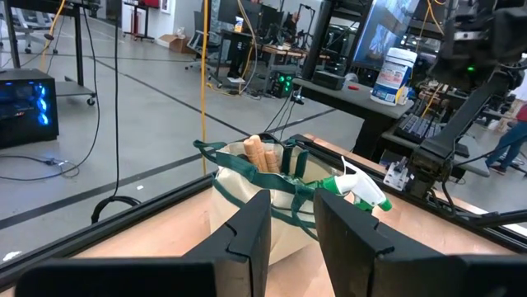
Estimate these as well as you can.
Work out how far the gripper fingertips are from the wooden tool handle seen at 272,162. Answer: Estimated at 0.297 metres.
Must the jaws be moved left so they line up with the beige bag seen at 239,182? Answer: Yep
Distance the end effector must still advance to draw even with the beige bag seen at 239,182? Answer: 0.202 metres along the approach axis.
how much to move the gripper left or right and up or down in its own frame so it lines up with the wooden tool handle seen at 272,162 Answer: It's 0.001 metres left and 0.099 metres down in the gripper's frame.
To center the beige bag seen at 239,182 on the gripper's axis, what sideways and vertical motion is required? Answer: To center the beige bag seen at 239,182 on the tool axis, the gripper moves 0.044 metres left and 0.095 metres down.
